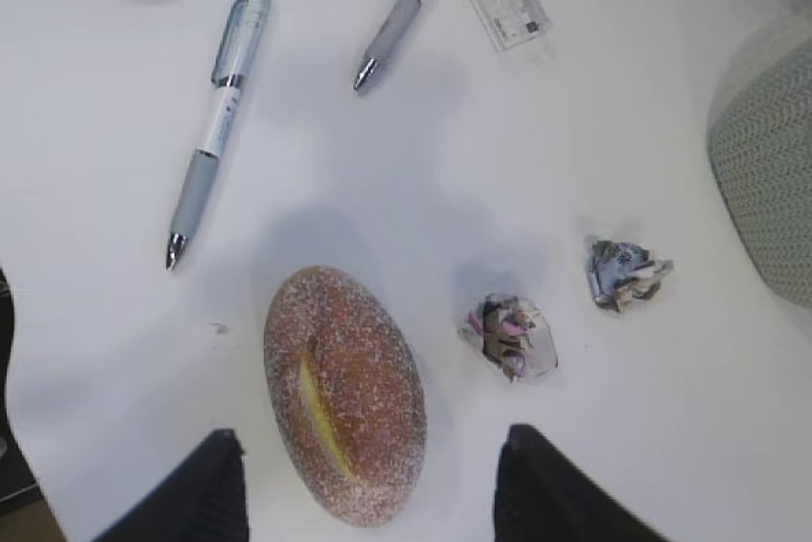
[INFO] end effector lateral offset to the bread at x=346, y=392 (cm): 0.6 to the left
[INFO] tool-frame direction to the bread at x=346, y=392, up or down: down
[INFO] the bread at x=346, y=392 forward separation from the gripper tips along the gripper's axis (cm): 12.4
